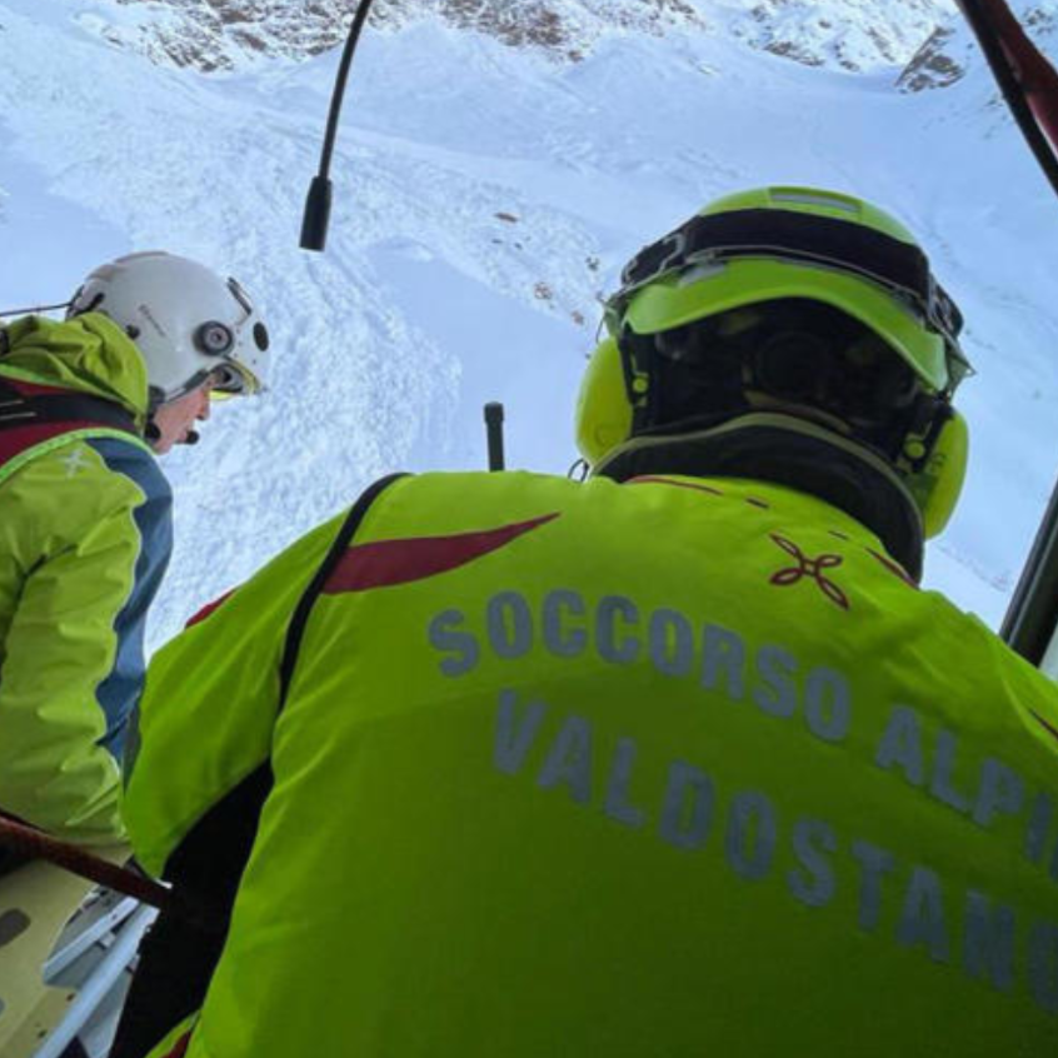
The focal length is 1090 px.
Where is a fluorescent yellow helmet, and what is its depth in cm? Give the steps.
Position in the image: (759, 313)
Opposite edges: (605, 313), (968, 364)
Size in pixels = sqrt((968 - 605)^2 + (364 - 313)^2) = 367 px
Real size ≈ 26.3 cm
Distance from the camera = focal length * real size / size in pixels = 1090 * 26.3 / 367 = 78.1 cm
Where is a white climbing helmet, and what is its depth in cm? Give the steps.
Position in the image: (181, 322)
Opposite edges: (93, 272), (265, 373)
Size in pixels = sqrt((265 - 93)^2 + (373 - 272)^2) = 199 px
Real size ≈ 26.6 cm
Distance from the camera = focal length * real size / size in pixels = 1090 * 26.6 / 199 = 145.7 cm
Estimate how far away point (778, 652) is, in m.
0.526
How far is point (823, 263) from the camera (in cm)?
77.2
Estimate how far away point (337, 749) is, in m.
0.534
